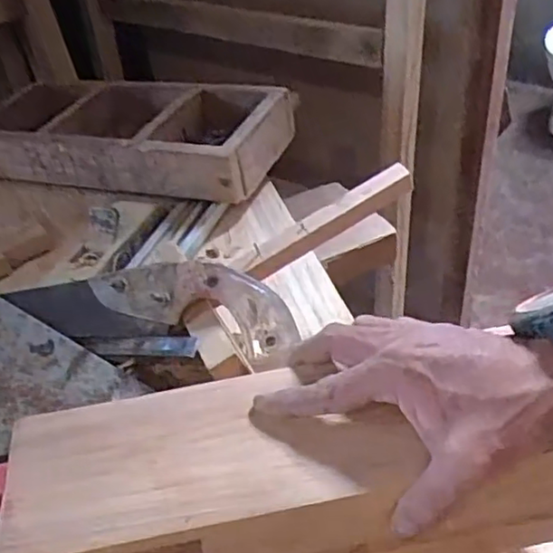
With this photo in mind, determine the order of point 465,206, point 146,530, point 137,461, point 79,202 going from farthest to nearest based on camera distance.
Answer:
point 465,206 > point 79,202 > point 137,461 > point 146,530

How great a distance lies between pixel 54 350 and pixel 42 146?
0.336m

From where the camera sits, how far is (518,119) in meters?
2.407

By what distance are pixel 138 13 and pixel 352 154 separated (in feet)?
1.579

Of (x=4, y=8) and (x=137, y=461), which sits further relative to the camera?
(x=4, y=8)

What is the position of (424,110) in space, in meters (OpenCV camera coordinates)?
(0.235, -0.262, 1.030)

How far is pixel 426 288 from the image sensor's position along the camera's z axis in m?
1.211

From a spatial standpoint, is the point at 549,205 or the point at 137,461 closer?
the point at 137,461

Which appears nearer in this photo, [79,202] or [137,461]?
[137,461]

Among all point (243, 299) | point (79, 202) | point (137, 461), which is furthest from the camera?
point (79, 202)

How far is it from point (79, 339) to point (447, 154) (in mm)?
789

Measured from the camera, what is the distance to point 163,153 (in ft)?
2.280

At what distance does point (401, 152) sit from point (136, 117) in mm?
449

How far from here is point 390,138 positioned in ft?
3.396

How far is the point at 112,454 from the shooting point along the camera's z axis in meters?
0.373

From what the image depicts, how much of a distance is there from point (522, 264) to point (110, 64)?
3.793ft

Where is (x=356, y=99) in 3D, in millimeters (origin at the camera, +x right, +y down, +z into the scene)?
(145, -322, 1185)

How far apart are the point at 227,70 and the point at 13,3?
0.390m

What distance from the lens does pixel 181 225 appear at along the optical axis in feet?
2.331

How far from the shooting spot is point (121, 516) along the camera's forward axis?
0.342m

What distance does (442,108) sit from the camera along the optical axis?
104.5cm

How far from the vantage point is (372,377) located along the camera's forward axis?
1.155ft

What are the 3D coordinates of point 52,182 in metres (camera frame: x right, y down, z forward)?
(-0.272, -0.114, 0.794)
